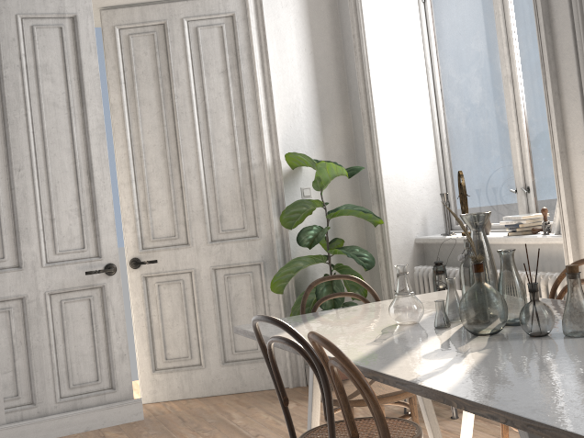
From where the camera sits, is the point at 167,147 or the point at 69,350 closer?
the point at 69,350

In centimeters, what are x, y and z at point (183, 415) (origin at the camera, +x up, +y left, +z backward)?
(-126, 70, -534)

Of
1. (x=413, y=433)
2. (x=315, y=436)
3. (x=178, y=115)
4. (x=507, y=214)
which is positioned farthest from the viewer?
(x=178, y=115)

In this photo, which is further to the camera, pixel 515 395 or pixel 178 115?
pixel 178 115

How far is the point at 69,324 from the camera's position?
5.26m

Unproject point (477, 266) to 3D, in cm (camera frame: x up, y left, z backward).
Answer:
(-15, -60, -265)

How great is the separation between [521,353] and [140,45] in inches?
165

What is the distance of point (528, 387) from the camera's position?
1928 millimetres

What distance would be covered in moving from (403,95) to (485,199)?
955 millimetres

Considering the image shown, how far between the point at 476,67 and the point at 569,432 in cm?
409

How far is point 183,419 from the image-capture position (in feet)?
17.2

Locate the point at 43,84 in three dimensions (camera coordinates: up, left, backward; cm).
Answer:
(86, 160, -523)

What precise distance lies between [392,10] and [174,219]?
84.7 inches

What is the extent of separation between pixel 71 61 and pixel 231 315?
2.05 metres

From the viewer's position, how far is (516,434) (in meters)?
4.12

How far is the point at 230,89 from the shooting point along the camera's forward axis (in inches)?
226

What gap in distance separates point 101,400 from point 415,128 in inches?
111

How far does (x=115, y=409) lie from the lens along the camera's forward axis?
17.3 ft

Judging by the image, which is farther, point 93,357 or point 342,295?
point 93,357

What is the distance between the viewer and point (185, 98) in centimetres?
575

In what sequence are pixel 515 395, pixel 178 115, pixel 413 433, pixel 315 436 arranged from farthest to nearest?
1. pixel 178 115
2. pixel 315 436
3. pixel 413 433
4. pixel 515 395

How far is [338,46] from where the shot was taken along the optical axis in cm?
597

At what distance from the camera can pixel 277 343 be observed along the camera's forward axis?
303 cm
